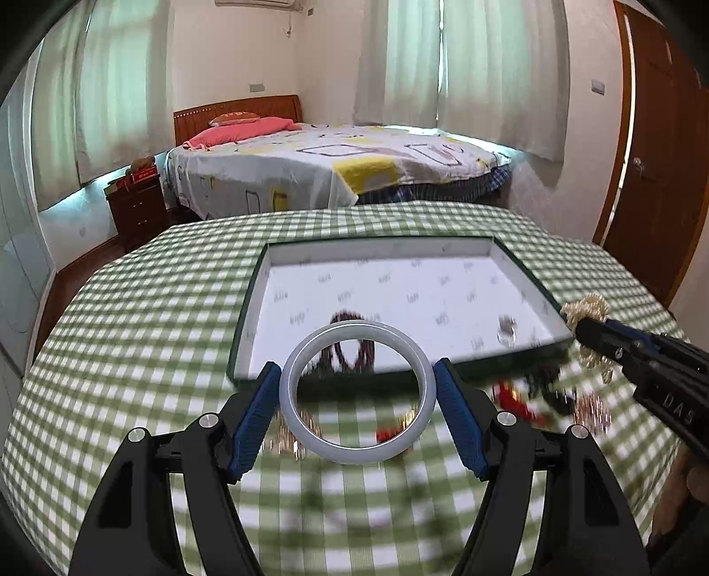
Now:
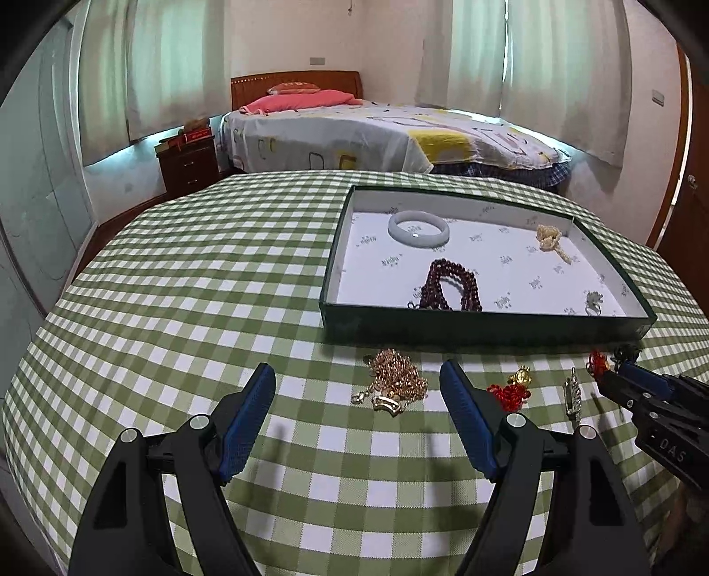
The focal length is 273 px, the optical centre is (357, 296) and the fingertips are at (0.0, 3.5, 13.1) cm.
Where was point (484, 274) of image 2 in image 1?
[387, 320]
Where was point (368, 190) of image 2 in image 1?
[281, 245]
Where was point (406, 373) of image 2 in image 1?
[304, 423]
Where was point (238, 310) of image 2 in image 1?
[175, 378]
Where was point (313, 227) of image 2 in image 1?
[235, 288]
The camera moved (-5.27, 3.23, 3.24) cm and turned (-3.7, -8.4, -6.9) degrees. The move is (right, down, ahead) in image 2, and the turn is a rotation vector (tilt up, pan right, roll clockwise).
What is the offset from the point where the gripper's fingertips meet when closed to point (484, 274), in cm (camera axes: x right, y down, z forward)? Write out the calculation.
Same point in image 1: (387, 320)
Lens distortion: too large to triangulate
Estimated depth ≈ 24.2 cm
Right of the camera ≈ 12.2 cm
Down from the camera ≈ -2.1 cm
Offset = (right, down, depth) − fingertips = (12.2, -2.1, 24.2) − (0.0, 3.5, 13.1) = (12.2, -5.6, 11.1) cm
Between the fingers? no
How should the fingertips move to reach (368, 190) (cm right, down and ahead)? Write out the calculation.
Same point in image 1: (281, 245)
Lens distortion: too large to triangulate
Estimated depth ≈ 31.9 cm
Right of the camera ≈ 1.3 cm
Down from the camera ≈ -13.2 cm
Offset = (right, down, depth) − fingertips = (1.3, -13.2, 31.9) − (0.0, 3.5, 13.1) = (1.3, -16.7, 18.8) cm
Between the fingers? no
